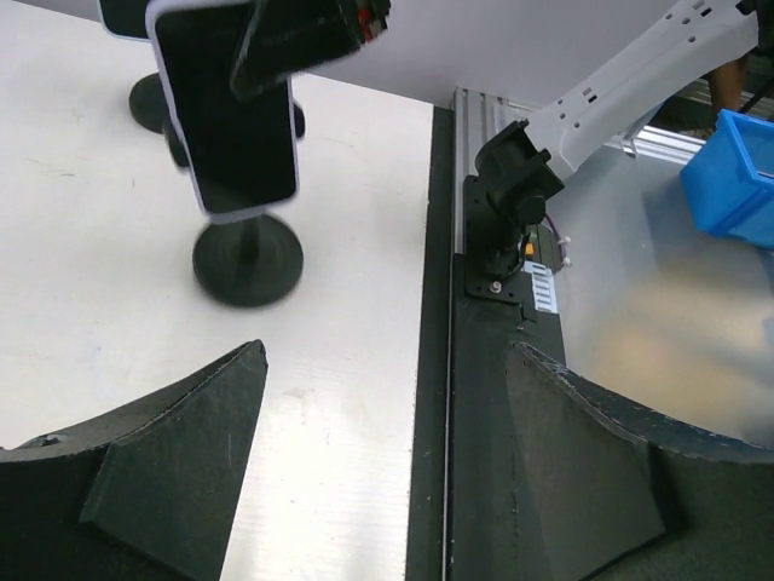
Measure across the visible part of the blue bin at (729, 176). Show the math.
Physical size ≈ 18.0 cm
Opposite edges: (727, 110), (727, 235)
Apparent size = 235 - 110 = 125 px
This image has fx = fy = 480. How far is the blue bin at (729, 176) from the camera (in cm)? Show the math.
Distance from the camera = focal length * physical size / apparent size = 480 * 18.0 / 125 = 69.1 cm
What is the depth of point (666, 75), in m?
0.415
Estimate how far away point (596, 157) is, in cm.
74.9
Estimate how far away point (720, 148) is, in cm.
68.2
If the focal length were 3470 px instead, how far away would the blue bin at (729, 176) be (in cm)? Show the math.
Distance from the camera = focal length * physical size / apparent size = 3470 * 18.0 / 125 = 499.7 cm
